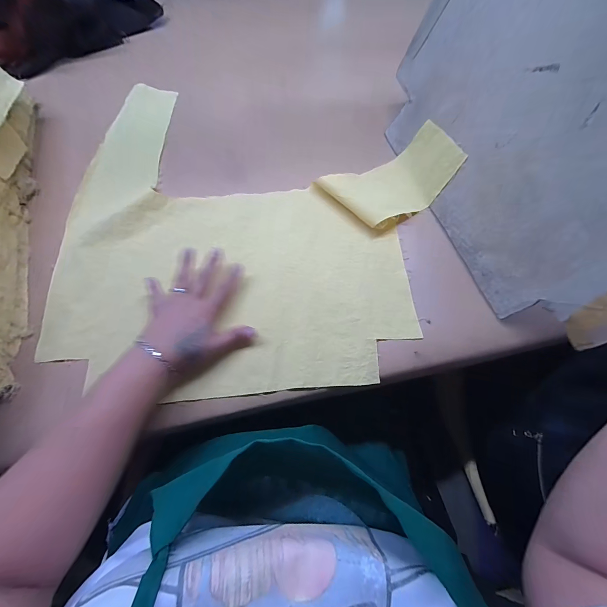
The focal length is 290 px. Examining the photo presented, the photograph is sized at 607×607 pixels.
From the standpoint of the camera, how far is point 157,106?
0.471 m

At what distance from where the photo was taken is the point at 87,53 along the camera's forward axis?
0.513 metres

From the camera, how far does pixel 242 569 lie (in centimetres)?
15.9

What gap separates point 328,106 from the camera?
0.529 m

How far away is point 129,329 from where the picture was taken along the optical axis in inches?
14.24

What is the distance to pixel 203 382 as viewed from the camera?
328 millimetres

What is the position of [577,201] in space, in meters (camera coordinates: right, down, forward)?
(0.259, -0.096, 0.270)

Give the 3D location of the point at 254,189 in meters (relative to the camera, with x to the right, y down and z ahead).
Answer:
(-0.083, -0.194, 0.486)

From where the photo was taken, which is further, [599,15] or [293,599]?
[599,15]

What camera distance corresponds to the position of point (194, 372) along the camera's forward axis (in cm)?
32.2

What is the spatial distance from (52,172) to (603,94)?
67.5 centimetres

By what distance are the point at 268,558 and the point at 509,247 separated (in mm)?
380

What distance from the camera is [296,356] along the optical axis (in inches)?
13.62

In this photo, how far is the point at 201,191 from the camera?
0.446m

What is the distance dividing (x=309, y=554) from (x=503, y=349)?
320 mm

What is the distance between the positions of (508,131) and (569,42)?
76 millimetres

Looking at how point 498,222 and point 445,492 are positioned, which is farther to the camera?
point 445,492

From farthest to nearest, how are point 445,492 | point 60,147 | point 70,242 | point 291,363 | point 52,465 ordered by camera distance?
point 445,492, point 60,147, point 70,242, point 291,363, point 52,465

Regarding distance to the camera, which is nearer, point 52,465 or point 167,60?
point 52,465

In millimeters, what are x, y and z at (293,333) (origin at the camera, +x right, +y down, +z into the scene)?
(-12, 37, 355)

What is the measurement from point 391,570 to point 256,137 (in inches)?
22.25

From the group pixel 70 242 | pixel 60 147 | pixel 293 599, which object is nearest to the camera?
pixel 293 599

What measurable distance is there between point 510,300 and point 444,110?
0.873ft
